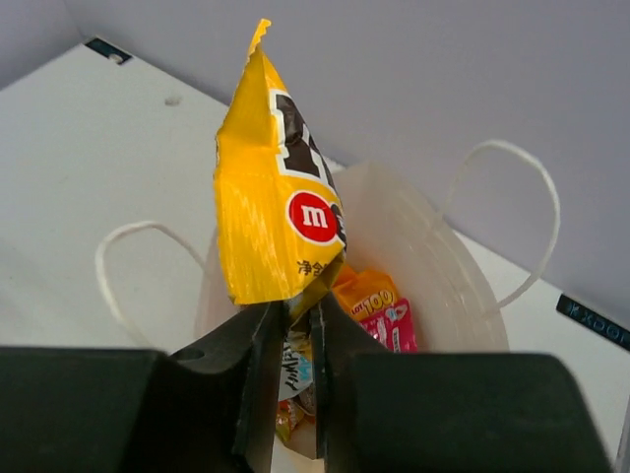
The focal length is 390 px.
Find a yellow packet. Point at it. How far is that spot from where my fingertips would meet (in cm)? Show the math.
Where the fingertips would meet: pixel (298, 285), depth: about 14.9 cm
Yellow packet: pixel (279, 204), depth: about 10.5 cm
Forward = object depth - fingertip depth = 10.5 - 14.9 = -4.4 cm
Right of the fingertips: about -0.4 cm
Down from the fingertips: about -2.7 cm
Total distance = sqrt(forward^2 + right^2 + down^2) = sqrt((-4.4)^2 + (-0.4)^2 + (-2.7)^2) = 5.2 cm
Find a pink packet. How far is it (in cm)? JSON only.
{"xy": [390, 325], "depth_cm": 35.9}
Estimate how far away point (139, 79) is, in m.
0.734
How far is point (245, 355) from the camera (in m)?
0.074
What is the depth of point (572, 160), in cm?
41.9
